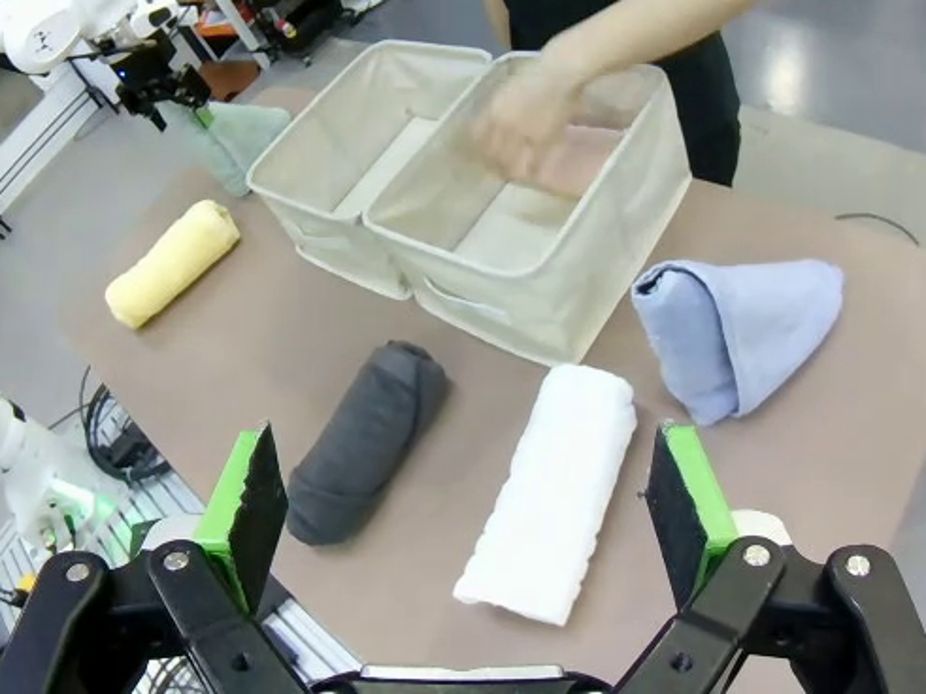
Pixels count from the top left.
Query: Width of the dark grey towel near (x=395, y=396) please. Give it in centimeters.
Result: 7.5 centimeters
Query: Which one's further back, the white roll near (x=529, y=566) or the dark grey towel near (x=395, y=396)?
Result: The dark grey towel
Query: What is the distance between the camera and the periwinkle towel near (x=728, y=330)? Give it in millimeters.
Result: 465 millimeters
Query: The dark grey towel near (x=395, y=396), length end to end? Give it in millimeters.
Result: 213 millimeters
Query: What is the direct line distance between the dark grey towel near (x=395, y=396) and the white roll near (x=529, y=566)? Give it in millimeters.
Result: 210 millimeters
